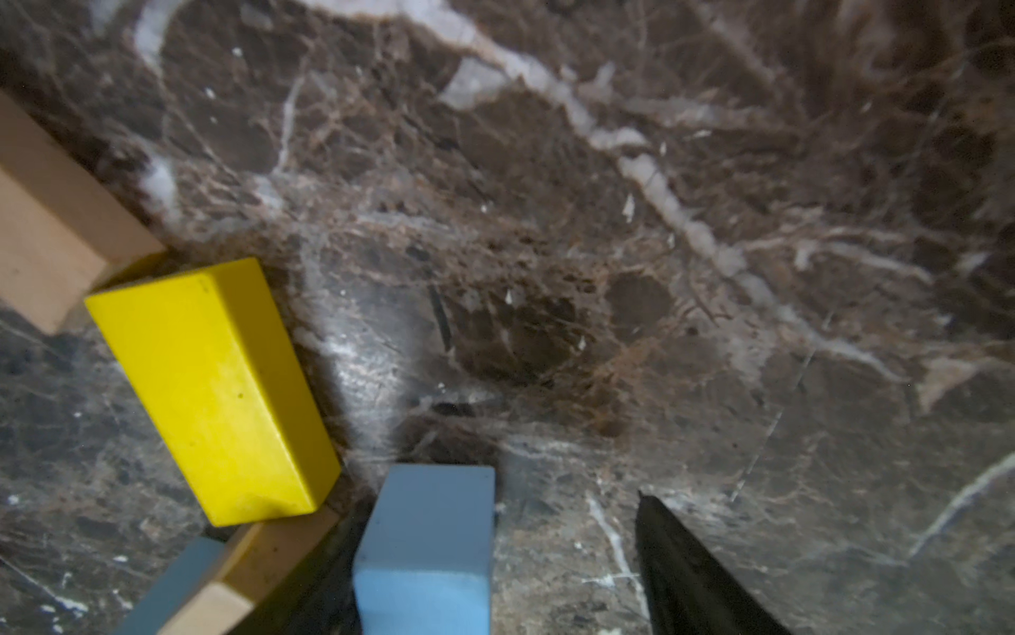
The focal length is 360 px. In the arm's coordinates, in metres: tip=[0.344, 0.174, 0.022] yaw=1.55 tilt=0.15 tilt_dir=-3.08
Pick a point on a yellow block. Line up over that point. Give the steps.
Yellow block: at (214, 384)
Where the gripper would land: (507, 483)
Error right in the picture ≈ -0.066 m
Error up in the picture ≈ 0.039 m
Picture right, in the arm's axes = (cos(yaw), sin(yaw)) = (cos(1.55), sin(1.55)) = (0.021, 1.000)
Picture up, in the arm's axes = (-sin(yaw), cos(yaw)) = (-1.000, 0.021)
Move = error right * picture right + error up * picture up = -0.066 * (0.021, 1.000) + 0.039 * (-1.000, 0.021) = (-0.040, -0.065) m
Target = tip + move = (0.344, 0.174) + (-0.040, -0.065) = (0.304, 0.109) m
Distance to move = sqrt((-0.040)^2 + (-0.065)^2) = 0.076 m
Lined up before moving (within 0.02 m)? 0.076 >= 0.02, so no
